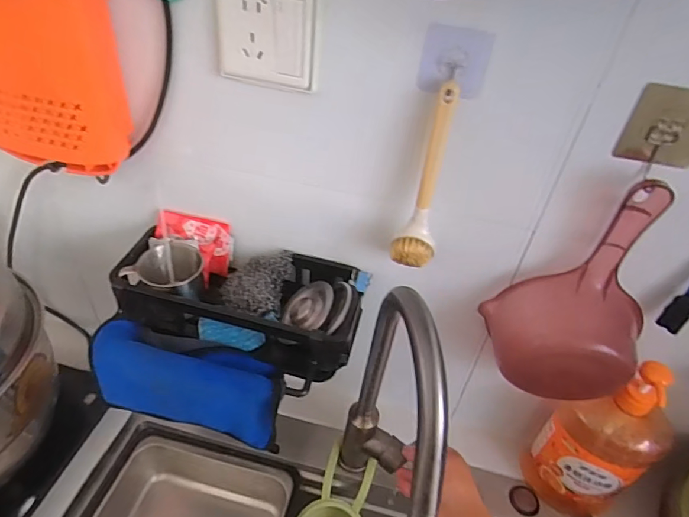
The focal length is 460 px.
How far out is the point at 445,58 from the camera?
400 millimetres

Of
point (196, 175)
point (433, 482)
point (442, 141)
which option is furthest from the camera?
point (196, 175)

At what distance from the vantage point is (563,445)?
584 mm

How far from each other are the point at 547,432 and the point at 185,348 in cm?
47.5

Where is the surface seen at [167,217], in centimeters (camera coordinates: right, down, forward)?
(-21.7, -5.0, 56.8)

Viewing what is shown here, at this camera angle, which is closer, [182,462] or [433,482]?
[433,482]

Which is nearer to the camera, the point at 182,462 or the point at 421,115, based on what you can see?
the point at 421,115

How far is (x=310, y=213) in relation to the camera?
1.784 feet

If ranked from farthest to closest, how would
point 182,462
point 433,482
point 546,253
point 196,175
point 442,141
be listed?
1. point 182,462
2. point 196,175
3. point 546,253
4. point 442,141
5. point 433,482

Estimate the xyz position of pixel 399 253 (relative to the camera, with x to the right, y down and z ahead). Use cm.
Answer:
(5.8, -0.5, 49.2)

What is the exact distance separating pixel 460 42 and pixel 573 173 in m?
0.163

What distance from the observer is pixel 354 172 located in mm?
487

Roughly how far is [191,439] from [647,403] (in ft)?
1.955

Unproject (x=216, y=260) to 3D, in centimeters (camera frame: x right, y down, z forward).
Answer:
(-16.3, 0.3, 59.2)

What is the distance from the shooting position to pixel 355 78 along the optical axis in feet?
1.409

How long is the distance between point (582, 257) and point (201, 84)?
1.385ft

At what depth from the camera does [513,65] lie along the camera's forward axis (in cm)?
42.2

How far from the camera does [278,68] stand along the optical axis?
0.434 metres

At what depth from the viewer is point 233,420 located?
519 millimetres

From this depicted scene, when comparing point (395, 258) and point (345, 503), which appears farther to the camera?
point (345, 503)

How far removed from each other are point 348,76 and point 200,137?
0.602ft

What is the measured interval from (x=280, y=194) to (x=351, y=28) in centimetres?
20.4

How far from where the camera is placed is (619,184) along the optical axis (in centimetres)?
43.1
